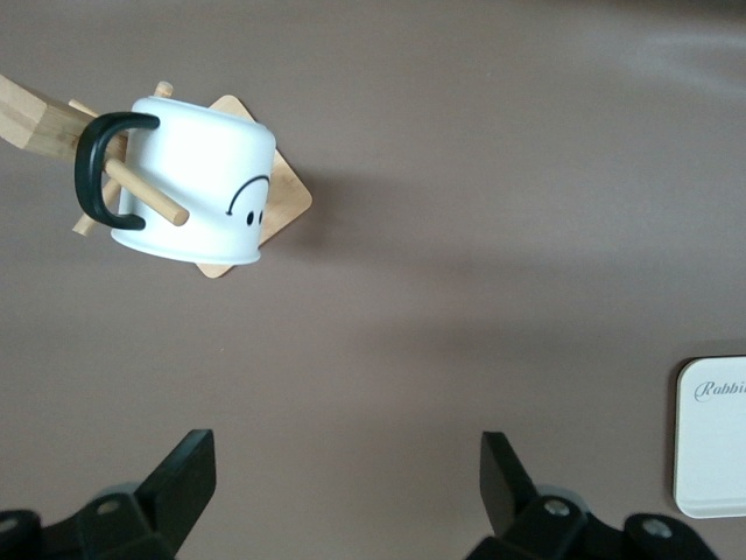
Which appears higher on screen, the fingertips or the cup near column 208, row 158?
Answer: The cup near column 208, row 158 is higher in the picture.
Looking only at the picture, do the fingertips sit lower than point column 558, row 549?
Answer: No.
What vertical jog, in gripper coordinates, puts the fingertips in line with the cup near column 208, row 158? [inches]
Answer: It's 4.9 in up.
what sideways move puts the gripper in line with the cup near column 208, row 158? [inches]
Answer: Something like 3.3 in to the left.
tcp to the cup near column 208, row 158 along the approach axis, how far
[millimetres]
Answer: I'd say 99 mm.
